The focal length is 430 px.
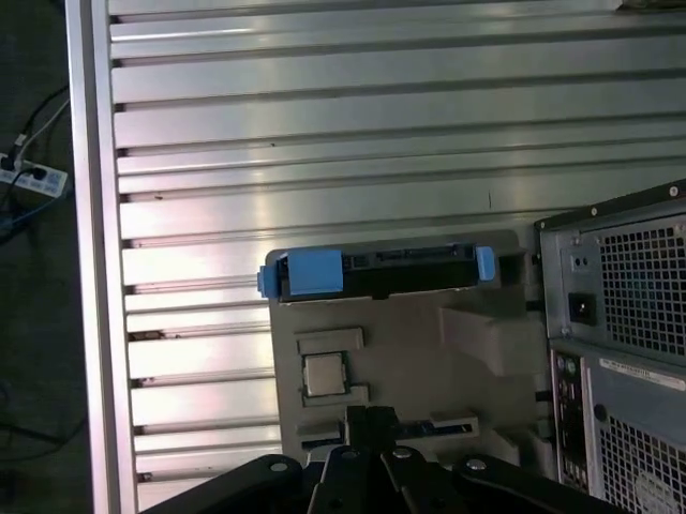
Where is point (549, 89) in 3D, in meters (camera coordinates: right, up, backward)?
(0.187, 0.156, -0.378)

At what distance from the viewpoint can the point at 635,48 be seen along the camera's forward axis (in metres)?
0.38

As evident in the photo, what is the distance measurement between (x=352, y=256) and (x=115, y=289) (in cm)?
25.1

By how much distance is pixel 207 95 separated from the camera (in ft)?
1.22

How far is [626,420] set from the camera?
26.7 cm

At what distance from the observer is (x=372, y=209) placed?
370 millimetres

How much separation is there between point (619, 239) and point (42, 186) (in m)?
1.35

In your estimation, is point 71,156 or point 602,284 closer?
point 602,284

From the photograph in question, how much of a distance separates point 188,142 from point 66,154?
106.7 cm

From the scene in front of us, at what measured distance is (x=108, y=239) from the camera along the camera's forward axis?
0.36 metres

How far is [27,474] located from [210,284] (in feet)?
4.09

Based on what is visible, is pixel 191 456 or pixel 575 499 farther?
pixel 191 456

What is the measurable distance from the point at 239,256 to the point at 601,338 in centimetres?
29.1

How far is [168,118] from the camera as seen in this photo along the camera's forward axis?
370mm

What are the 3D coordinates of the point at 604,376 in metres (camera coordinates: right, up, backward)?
(0.179, -0.077, -0.287)

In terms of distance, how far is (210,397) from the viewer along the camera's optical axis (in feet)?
1.19

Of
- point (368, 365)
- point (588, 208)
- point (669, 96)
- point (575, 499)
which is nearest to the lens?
point (575, 499)

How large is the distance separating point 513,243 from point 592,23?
0.22 meters

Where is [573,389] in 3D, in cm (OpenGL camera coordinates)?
(18.0, -9.8, -32.6)

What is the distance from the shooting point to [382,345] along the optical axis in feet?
1.17

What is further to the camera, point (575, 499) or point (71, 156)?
point (71, 156)

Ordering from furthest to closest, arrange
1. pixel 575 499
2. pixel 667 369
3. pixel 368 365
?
1. pixel 368 365
2. pixel 667 369
3. pixel 575 499

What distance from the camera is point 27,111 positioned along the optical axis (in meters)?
1.20
